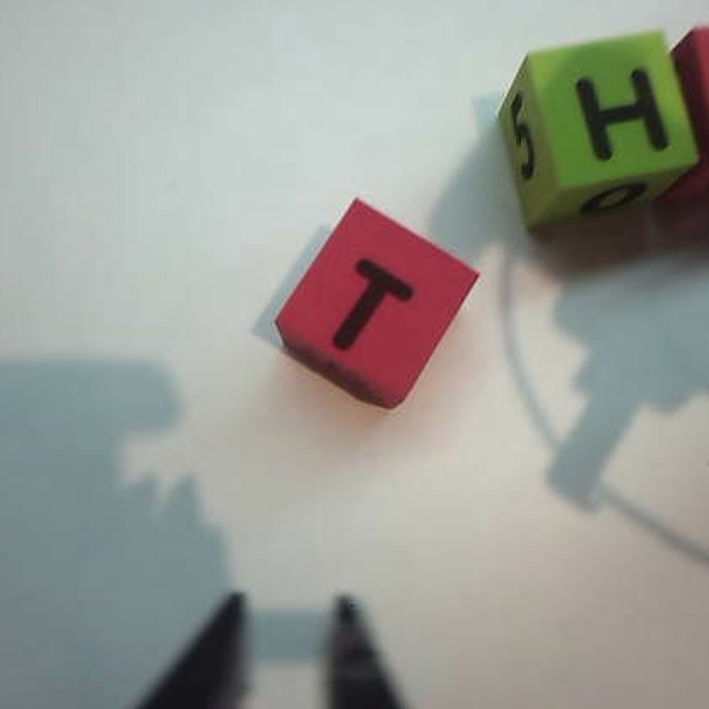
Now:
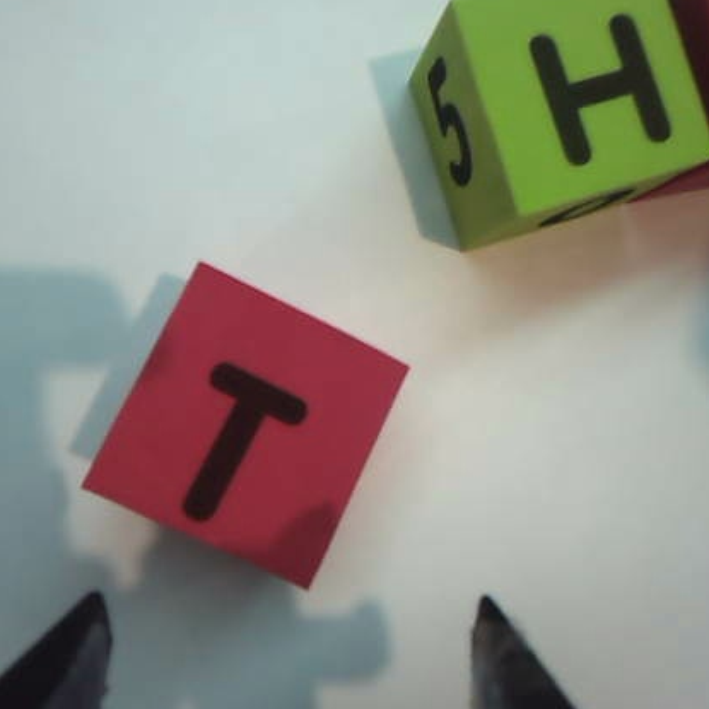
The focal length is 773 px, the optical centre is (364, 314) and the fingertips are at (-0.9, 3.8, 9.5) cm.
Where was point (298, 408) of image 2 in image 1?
[407, 291]
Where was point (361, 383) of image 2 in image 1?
[447, 280]
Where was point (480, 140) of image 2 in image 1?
[540, 143]
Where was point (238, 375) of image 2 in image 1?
[372, 267]
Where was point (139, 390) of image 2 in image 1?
[312, 270]
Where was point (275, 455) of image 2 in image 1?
[391, 317]
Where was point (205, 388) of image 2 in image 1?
[352, 273]
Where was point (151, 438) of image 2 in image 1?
[317, 298]
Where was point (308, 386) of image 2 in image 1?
[415, 279]
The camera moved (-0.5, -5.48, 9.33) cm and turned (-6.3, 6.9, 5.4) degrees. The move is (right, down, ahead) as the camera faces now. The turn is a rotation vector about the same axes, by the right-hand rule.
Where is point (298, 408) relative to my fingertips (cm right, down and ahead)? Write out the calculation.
Match in image 1: (407, 291)
Lens distortion: small
Without the rotation = (407, 291) rotated by (6.3, -6.9, -5.4) degrees = (307, 206)
Parallax in y = 206 - 408 = -202 px
Pixels from centre = 206 - 314 = -108 px
Depth = (focal length × move down - pixels from centre × move ahead) / parallax = (773 × (-5.48) - (-108) × 9.33) / (-202) = (-4236.04 - (-1007.64)) / (-202) = -3228.4 / (-202) = 16.0 cm
Right of the camera = (x - centre x) × depth / focal length = (298 - 364) × 16.0 / 773 = -1.4 cm
Down from the camera = (y - centre y) × depth / focal length = (408 - 314) × 16.0 / 773 = 1.9 cm
Offset = (right, down, depth) - fingertips = (-1.4, 1.9, 16.0) - (-0.9, 3.8, 9.5) = (-0.5, -1.9, 6.5) cm
Between the fingers? no
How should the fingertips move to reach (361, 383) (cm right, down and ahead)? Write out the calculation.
Match in image 1: (447, 280)
Lens distortion: small
Without the rotation = (447, 280) rotated by (6.3, -6.9, -5.4) degrees = (346, 191)
Parallax in y = 191 - 383 = -192 px
Pixels from centre = 191 - 314 = -123 px
Depth = (focal length × move down - pixels from centre × move ahead) / parallax = (773 × (-5.48) - (-123) × 9.33) / (-192) = (-4236.04 - (-1147.59)) / (-192) = -3088.45 / (-192) = 16.1 cm
Right of the camera = (x - centre x) × depth / focal length = (361 - 364) × 16.1 / 773 = -0.1 cm
Down from the camera = (y - centre y) × depth / focal length = (383 - 314) × 16.1 / 773 = 1.4 cm
Offset = (right, down, depth) - fingertips = (-0.1, 1.4, 16.1) - (-0.9, 3.8, 9.5) = (0.8, -2.4, 6.6) cm
Between the fingers? no
